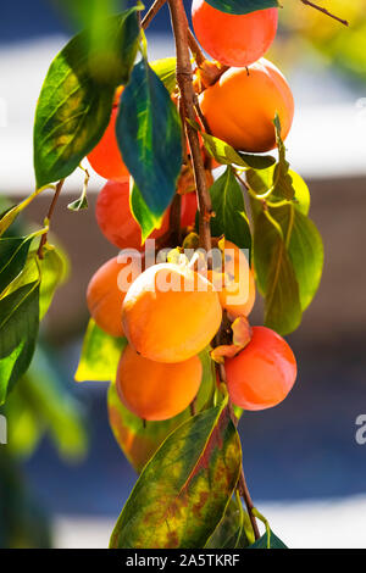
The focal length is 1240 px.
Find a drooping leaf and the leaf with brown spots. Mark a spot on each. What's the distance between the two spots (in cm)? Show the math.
Drooping leaf: at (81, 96), depth ≈ 79.4 cm
Leaf with brown spots: at (183, 487), depth ≈ 82.9 cm
Difference in the image plane ≈ 26.3 cm
Depth difference = 82.9 − 79.4 = 3.5 cm
Straight-line distance = √(difference in the image plane² + depth difference²) = √(26.3² + 3.5²) = 26.5 cm
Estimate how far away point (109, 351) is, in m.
1.029
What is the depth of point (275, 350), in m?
0.863
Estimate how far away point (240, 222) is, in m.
0.912
